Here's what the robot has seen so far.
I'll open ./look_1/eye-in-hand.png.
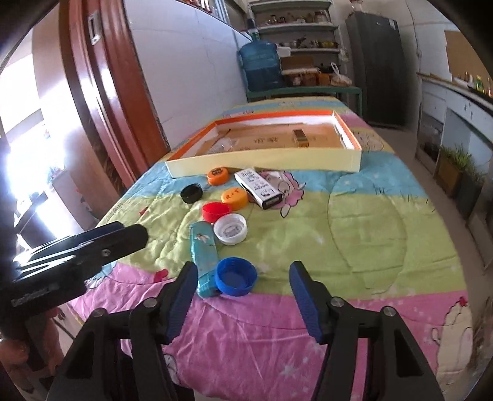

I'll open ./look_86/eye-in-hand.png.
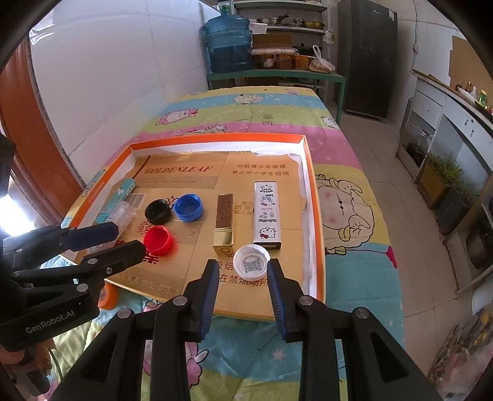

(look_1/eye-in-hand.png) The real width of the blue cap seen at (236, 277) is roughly 3.0 cm.
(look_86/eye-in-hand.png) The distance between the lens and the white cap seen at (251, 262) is 15.7 cm.
